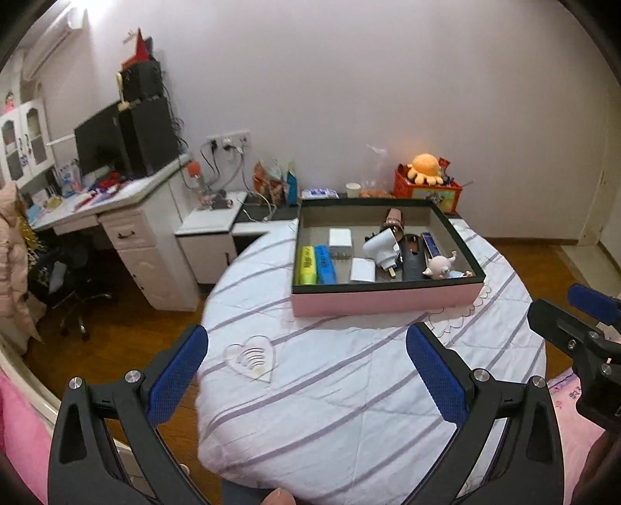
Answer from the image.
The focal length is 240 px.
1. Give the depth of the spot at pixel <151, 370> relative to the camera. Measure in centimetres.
6.7 cm.
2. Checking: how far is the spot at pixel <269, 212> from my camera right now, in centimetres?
117.9 cm.
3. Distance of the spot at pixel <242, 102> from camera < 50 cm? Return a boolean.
False
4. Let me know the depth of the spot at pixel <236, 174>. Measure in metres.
1.250 m.
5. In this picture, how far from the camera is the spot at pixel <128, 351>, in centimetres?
99.7 cm.
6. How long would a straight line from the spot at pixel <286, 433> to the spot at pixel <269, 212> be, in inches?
42.2 in.
